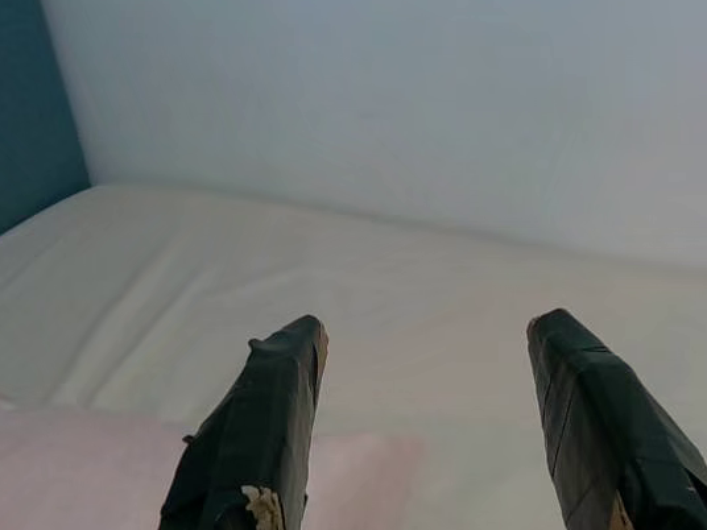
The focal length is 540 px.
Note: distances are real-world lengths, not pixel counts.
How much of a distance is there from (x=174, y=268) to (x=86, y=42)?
0.42 metres

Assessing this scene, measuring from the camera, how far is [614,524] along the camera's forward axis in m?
0.07

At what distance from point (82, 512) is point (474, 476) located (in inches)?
12.50

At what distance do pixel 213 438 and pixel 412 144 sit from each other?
795mm

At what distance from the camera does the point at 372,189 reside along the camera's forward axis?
88.7cm

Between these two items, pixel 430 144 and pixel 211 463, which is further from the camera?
pixel 430 144

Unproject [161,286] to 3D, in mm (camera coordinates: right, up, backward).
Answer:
(-266, -31, -759)

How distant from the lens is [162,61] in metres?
0.88

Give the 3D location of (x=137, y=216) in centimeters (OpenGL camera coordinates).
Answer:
(-35.6, 7.9, -90.4)

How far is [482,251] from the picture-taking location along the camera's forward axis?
0.83 metres

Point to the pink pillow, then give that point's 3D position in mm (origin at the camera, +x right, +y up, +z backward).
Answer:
(95,491), at (-168, -148, -354)

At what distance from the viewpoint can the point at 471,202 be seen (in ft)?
2.79

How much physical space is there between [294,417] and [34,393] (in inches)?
25.60

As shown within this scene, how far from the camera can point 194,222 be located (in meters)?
0.88

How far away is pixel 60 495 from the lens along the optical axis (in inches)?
14.08

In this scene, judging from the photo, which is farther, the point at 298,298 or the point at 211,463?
the point at 298,298

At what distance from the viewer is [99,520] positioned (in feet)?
1.12
